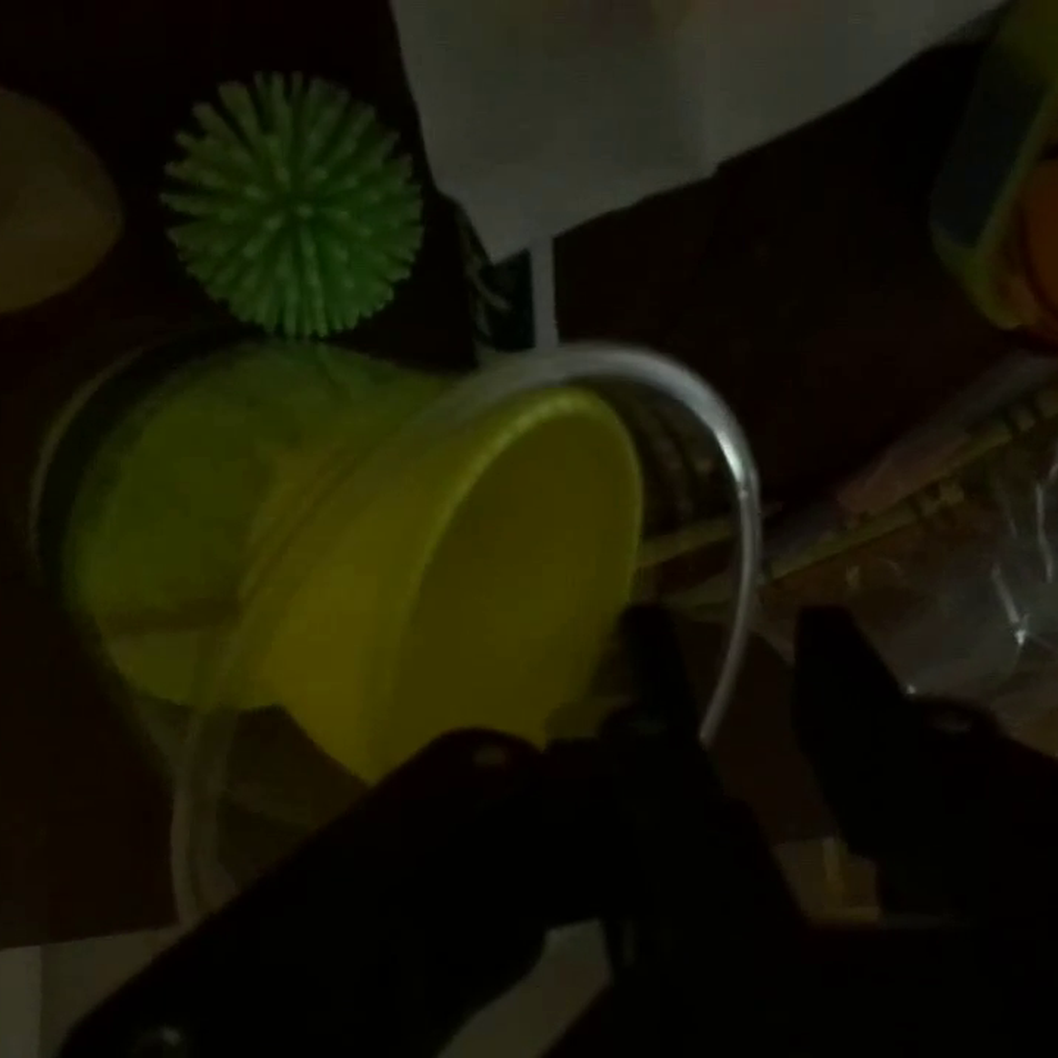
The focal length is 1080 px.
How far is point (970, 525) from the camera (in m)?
0.300
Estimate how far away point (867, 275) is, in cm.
23.3
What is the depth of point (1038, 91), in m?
0.175
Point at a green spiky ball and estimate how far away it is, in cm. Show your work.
Pixel: (297, 237)
Endpoints: (183, 132), (401, 278)
Apparent span = sqrt((401 - 183)^2 + (278 - 132)^2) = 262 px
Physical span ≈ 3.9 cm
Depth = focal length * physical span / apparent span = 1080 * 3.9 / 262 = 16.1 cm
